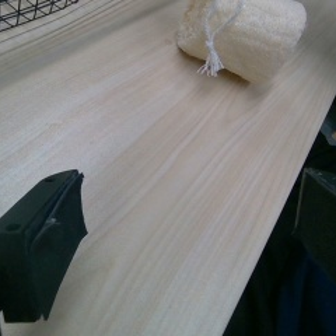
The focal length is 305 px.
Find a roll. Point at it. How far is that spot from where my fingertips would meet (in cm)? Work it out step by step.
Where the fingertips would meet: pixel (187, 188), depth ≈ 11.4 cm
Roll: pixel (245, 32), depth ≈ 21.6 cm
Forward = object depth − fingertip depth = 21.6 − 11.4 = 10.2 cm
Right of the fingertips ≈ 5.1 cm
Down from the fingertips ≈ -10.4 cm
Straight-line distance = √(forward² + right² + down²) = √(10.2² + 5.1² + (-10.4)²) = 15.4 cm
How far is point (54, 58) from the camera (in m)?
0.194
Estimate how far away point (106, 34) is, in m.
0.224
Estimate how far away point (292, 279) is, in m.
0.261
